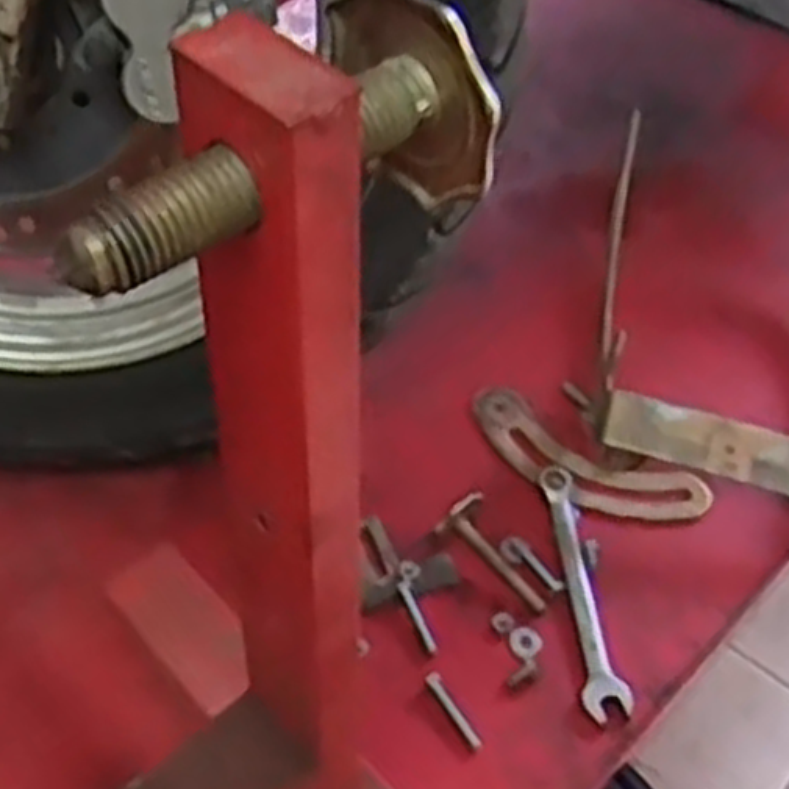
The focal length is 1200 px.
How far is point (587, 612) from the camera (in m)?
0.579
